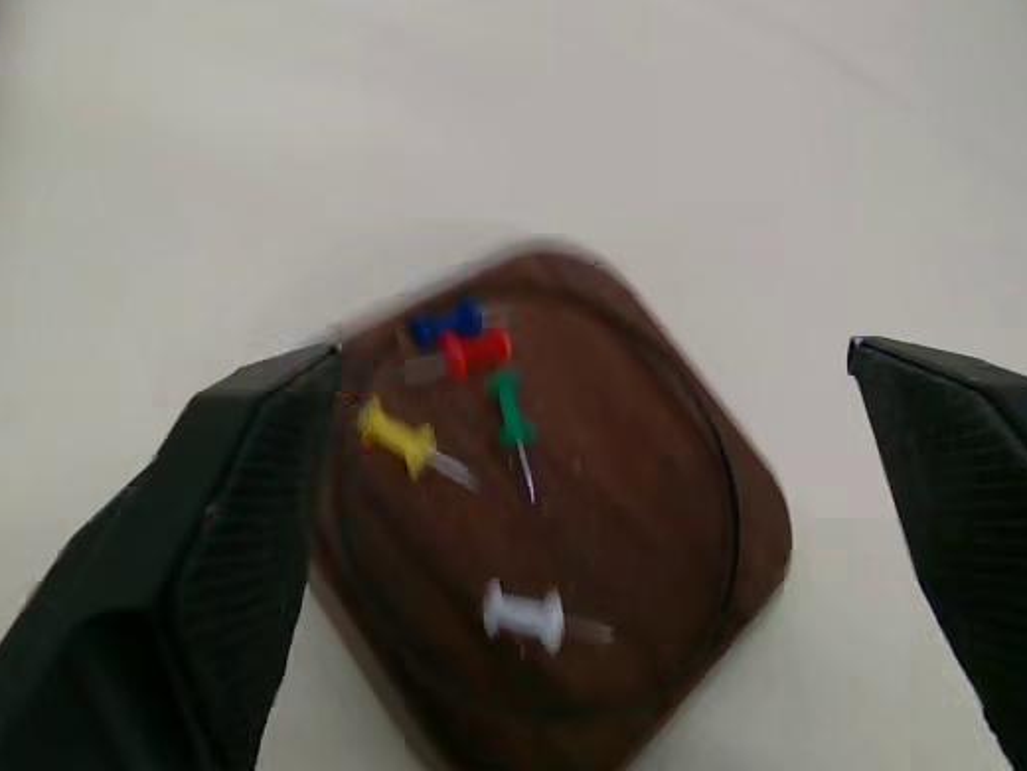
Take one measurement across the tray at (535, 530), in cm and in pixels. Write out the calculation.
Physical span ≈ 10.0 cm
Endpoints: (378, 318), (672, 715)
Span in the image = √((672 - 378)² + (715 - 318)²) = 494 px
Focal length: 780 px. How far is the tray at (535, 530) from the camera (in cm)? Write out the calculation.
Distance = focal length · physical span / span in the image = 780 · 10.0 / 494 = 15.8 cm
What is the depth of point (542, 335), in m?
0.178
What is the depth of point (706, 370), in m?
0.199
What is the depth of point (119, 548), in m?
0.060
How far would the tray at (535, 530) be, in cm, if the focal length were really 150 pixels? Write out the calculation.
Distance = focal length · physical span / span in the image = 150 · 10.0 / 494 = 3.0 cm
